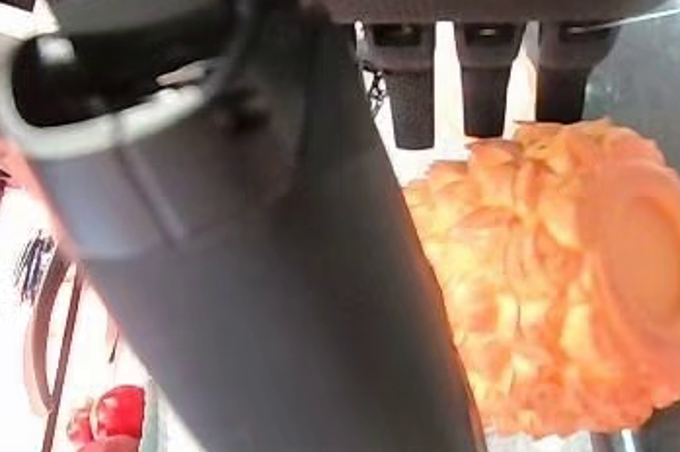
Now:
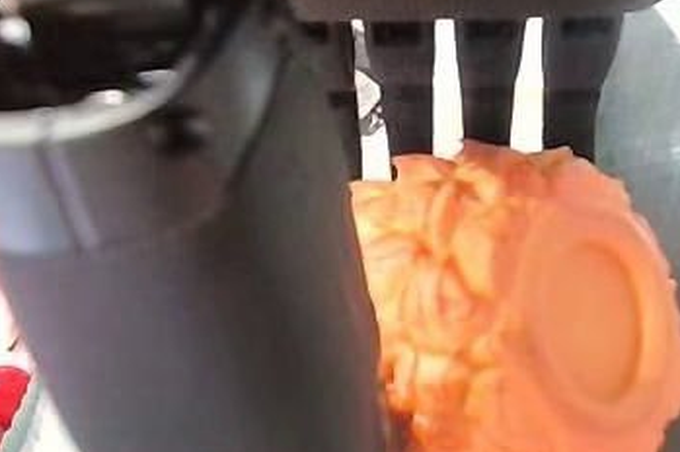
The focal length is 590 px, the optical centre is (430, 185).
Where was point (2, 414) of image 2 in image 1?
[132, 426]
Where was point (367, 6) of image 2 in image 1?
on the gripper
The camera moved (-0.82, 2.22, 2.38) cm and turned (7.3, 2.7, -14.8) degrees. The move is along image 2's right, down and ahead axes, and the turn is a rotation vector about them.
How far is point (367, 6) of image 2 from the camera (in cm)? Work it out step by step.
Match in image 1: it moves with the camera, so can't triangulate
Depth ≈ 7.6 cm
